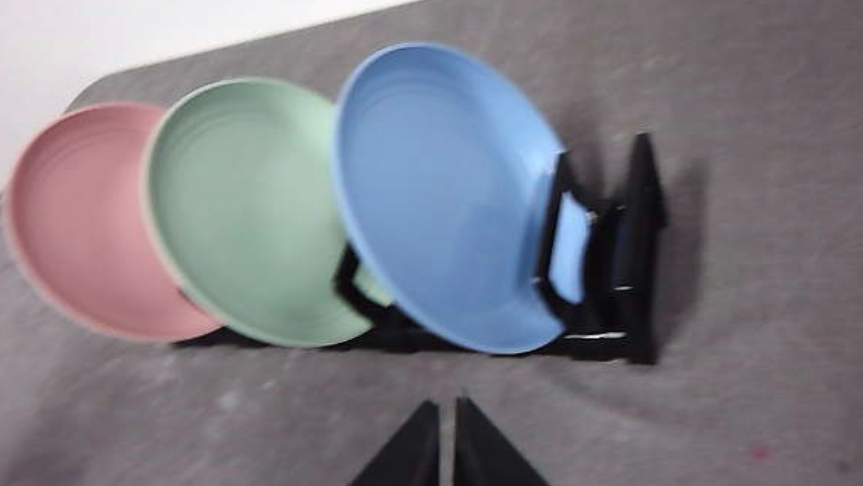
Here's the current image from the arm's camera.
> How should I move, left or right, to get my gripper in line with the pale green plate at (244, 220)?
Left
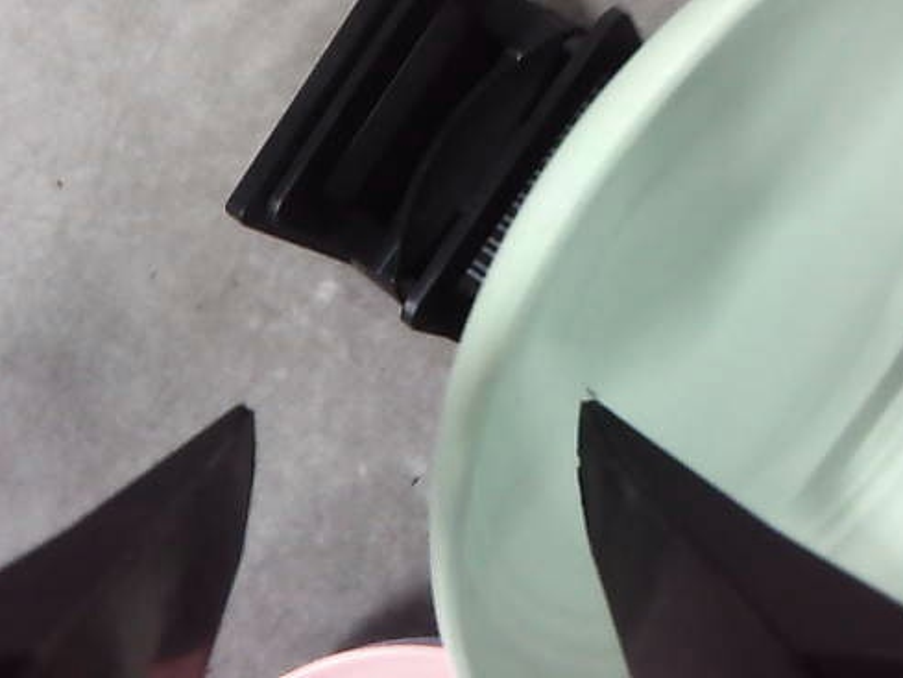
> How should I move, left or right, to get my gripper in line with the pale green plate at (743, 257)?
Right
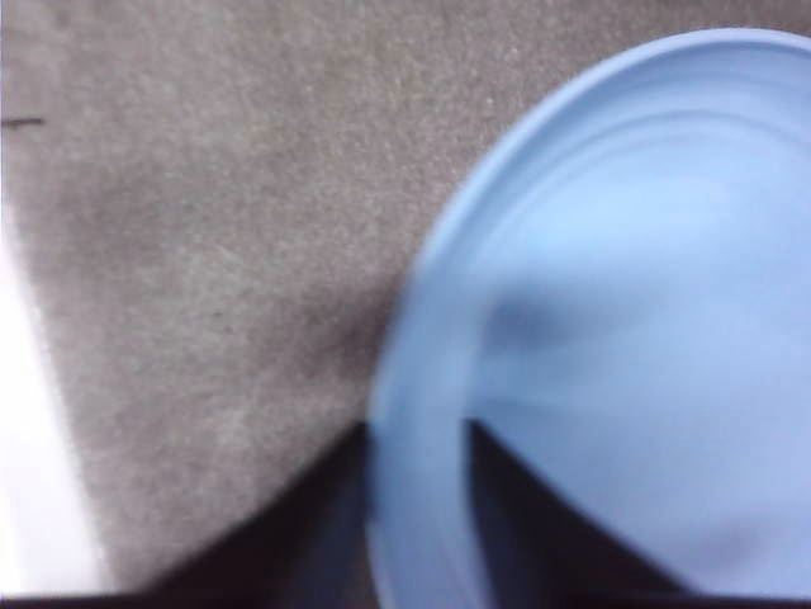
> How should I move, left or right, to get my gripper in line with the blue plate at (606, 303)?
Right
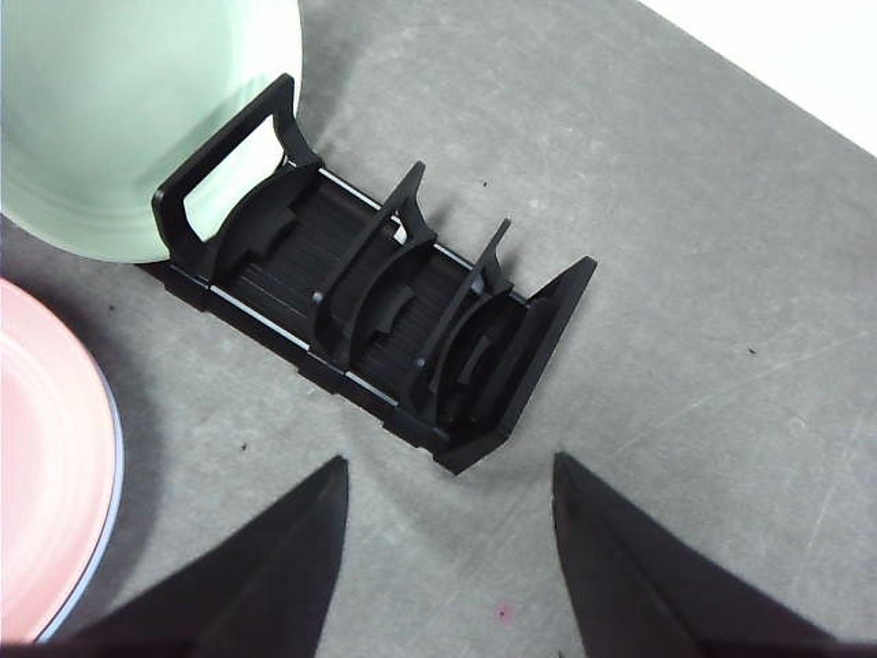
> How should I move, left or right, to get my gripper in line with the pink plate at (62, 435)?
Left
